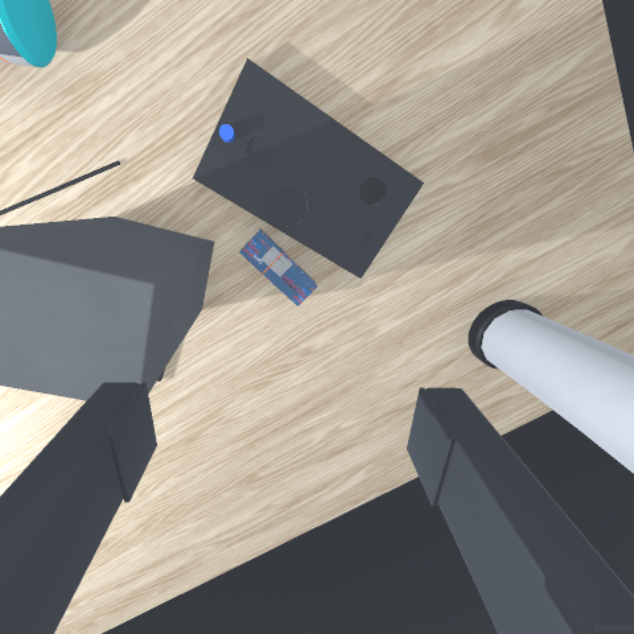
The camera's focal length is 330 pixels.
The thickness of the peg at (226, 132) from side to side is 1.4 centimetres.
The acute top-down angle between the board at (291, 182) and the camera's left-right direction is 32 deg.
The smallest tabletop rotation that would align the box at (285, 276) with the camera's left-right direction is 46 deg.
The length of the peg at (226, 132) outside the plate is 1.3 centimetres.
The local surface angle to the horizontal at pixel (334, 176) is 0 deg.
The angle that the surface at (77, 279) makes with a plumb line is 90 deg.
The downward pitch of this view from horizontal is 69 deg.
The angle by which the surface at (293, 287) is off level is 0 deg.
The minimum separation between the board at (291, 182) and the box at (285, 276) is 0.9 centimetres.
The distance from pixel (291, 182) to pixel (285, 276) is 9.6 centimetres.
